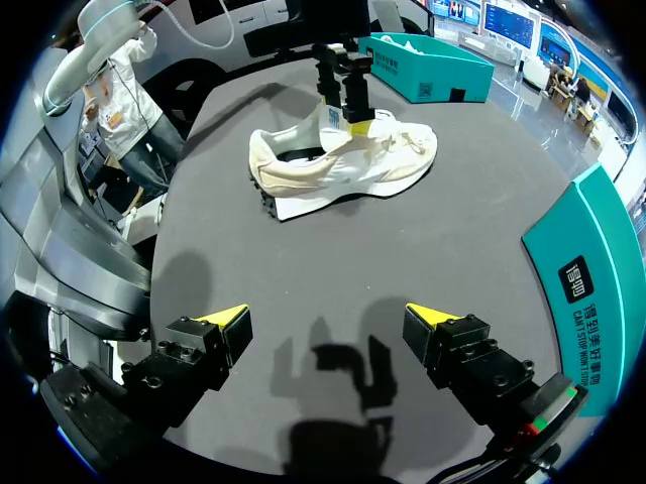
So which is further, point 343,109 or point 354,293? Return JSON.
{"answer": "point 354,293"}
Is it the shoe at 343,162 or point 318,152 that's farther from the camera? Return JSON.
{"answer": "point 318,152"}
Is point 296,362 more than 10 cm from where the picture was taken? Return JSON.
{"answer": true}
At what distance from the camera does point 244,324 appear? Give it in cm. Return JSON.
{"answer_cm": 10.2}
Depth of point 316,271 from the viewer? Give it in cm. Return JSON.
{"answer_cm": 26.0}
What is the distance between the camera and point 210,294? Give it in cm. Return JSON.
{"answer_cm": 25.9}
